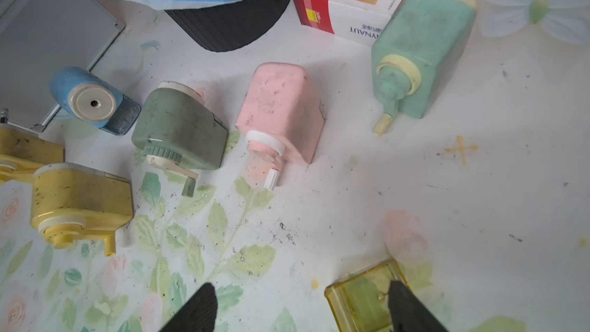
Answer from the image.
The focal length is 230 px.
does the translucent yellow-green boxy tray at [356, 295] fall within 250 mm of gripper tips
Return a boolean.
true
